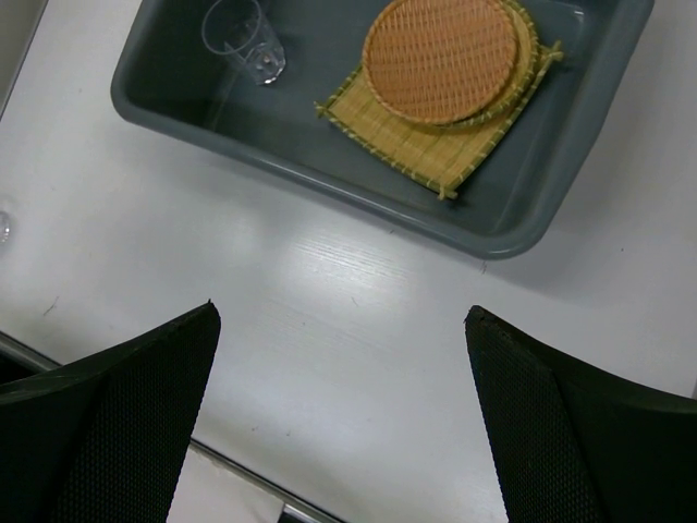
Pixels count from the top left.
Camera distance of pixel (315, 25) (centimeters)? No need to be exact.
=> approx. 60 centimeters
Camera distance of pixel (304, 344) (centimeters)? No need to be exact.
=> approx. 54 centimeters
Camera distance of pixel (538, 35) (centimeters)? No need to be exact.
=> approx. 51 centimeters
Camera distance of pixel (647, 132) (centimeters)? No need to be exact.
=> approx. 47 centimeters
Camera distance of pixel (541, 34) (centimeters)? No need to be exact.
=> approx. 51 centimeters
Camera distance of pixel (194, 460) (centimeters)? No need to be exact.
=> approx. 55 centimeters
